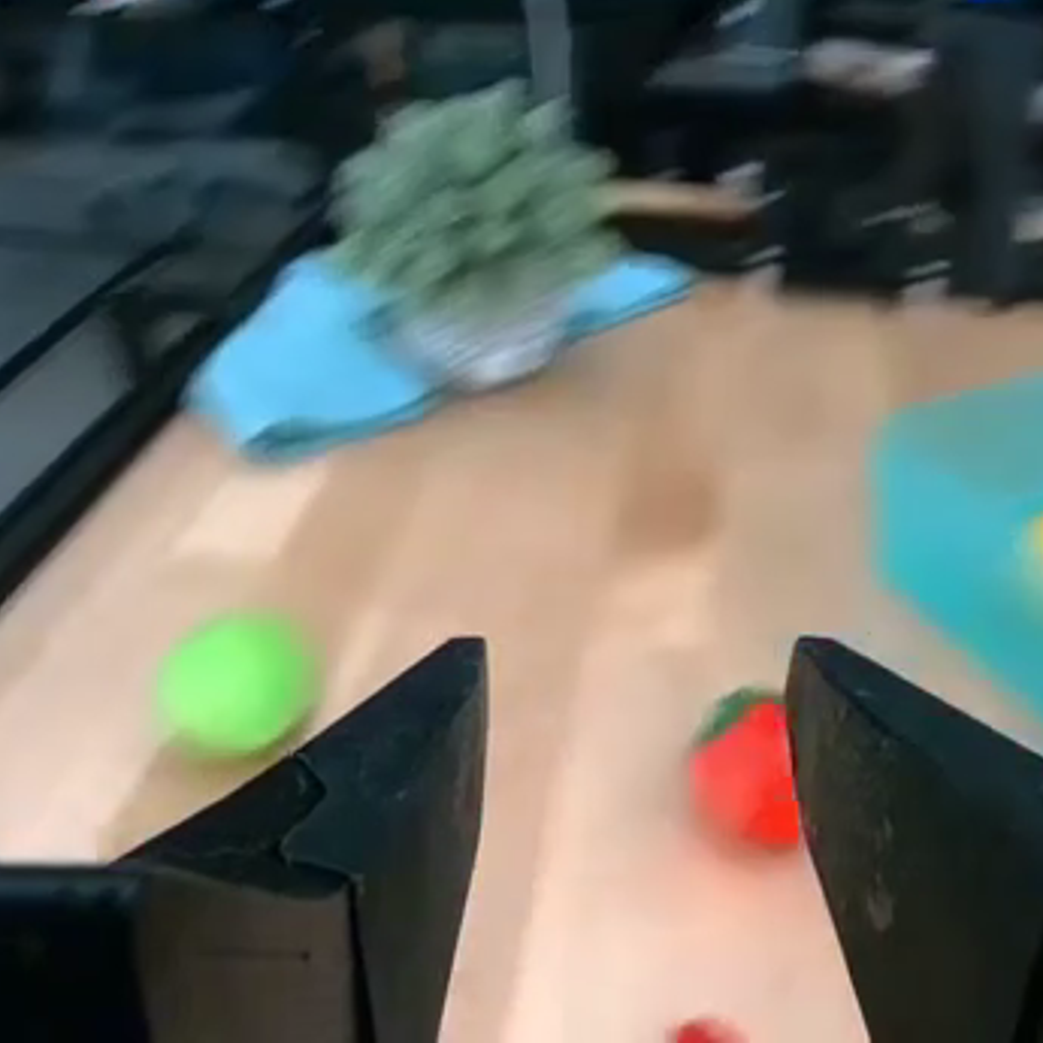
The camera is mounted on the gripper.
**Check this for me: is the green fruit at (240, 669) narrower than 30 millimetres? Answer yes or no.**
No

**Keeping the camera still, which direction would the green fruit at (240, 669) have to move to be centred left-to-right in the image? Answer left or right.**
Right

